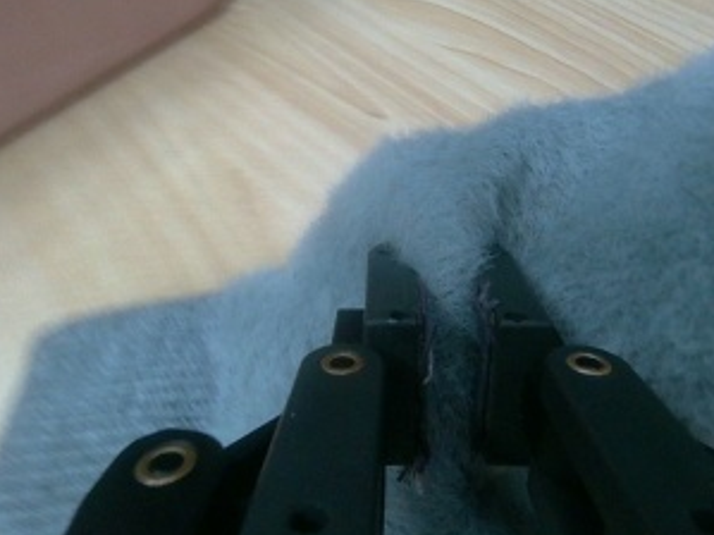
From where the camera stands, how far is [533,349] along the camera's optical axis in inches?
2.96

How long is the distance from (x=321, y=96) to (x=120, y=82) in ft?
0.31

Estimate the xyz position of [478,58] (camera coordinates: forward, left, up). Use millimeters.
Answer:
(218, -52, 90)

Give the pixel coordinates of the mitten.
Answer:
[643,201]

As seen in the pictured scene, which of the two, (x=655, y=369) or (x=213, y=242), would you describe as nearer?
(x=655, y=369)

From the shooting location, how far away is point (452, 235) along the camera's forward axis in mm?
95

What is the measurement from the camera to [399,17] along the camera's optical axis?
23.7 centimetres

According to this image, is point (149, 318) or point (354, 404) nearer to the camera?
point (354, 404)

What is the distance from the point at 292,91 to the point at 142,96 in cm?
6.9

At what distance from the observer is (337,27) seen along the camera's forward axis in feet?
0.78

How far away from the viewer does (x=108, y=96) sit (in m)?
0.24

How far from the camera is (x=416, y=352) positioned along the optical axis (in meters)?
0.08

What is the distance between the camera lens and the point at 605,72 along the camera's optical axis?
0.673 ft

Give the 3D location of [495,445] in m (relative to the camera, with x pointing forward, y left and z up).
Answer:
(0.078, -0.021, -0.027)

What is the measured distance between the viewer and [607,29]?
217mm

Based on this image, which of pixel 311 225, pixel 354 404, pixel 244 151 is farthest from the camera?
pixel 244 151

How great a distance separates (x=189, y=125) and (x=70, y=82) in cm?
5.8

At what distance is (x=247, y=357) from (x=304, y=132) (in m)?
0.10
